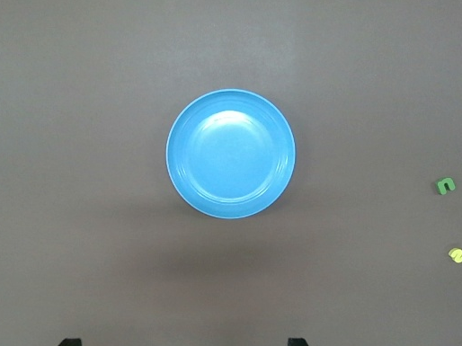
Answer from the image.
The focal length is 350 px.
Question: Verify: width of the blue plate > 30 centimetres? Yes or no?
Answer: No

